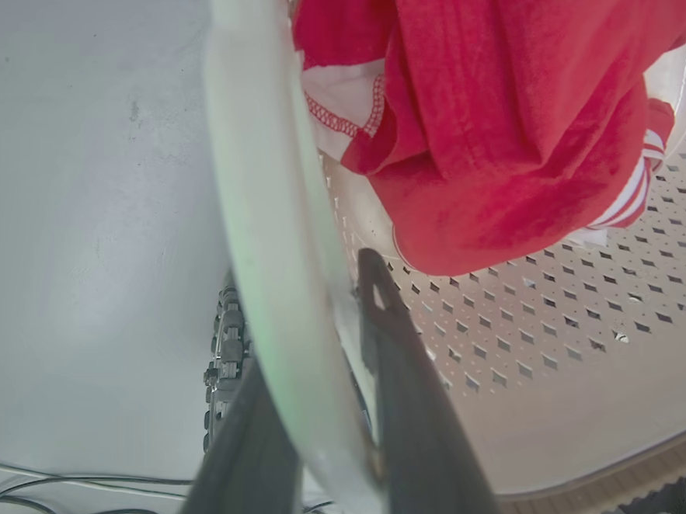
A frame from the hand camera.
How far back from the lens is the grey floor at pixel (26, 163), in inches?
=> Maybe 15.6 inches.
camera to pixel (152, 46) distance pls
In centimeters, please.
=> That's 37.1 centimeters.
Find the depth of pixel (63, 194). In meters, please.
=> Pixel (63, 194) sits about 0.413 meters away.
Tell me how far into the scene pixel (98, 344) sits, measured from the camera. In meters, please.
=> That's 0.445 meters.
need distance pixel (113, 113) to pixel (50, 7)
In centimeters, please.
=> Somewhere around 10.8 centimeters.
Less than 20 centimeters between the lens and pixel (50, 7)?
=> No
